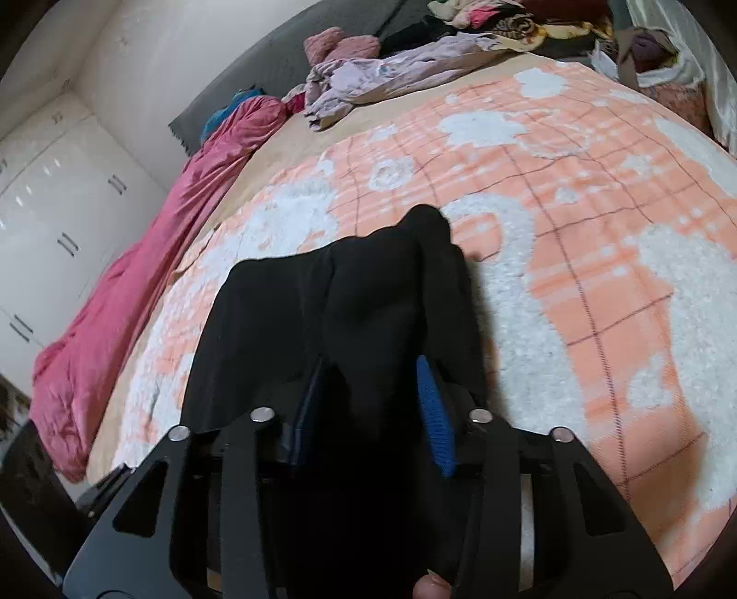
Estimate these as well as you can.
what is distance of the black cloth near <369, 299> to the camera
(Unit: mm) roughly 128 mm
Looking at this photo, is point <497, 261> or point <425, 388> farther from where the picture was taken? point <497, 261>
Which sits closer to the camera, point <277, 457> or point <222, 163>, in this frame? point <277, 457>
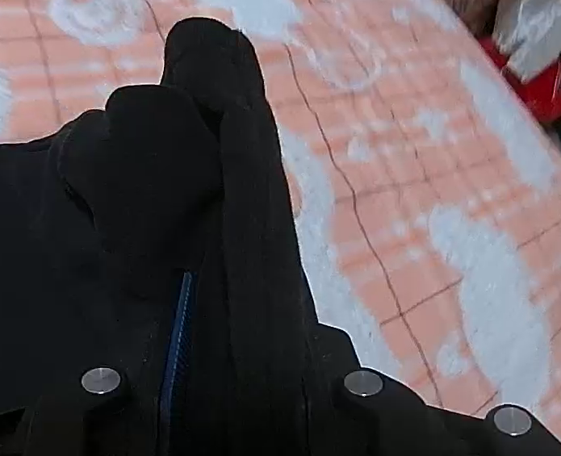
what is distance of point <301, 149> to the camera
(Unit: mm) roughly 295 mm
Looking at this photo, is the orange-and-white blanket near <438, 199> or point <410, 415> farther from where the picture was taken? the orange-and-white blanket near <438, 199>
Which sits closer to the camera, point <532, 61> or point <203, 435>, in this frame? point <203, 435>
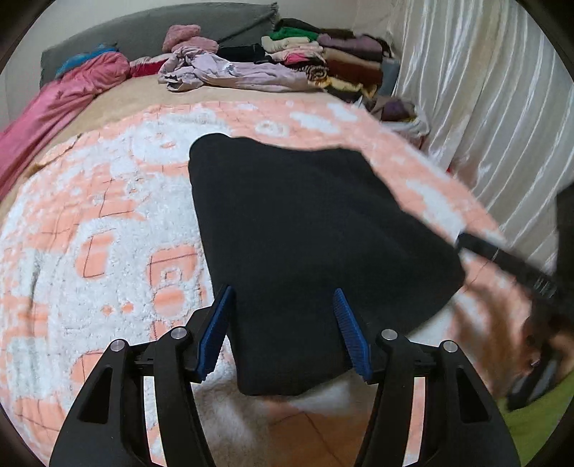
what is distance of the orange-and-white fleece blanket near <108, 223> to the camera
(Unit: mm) roughly 181 mm
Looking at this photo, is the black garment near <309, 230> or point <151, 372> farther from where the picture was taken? the black garment near <309, 230>
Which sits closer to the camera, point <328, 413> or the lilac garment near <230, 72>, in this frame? point <328, 413>
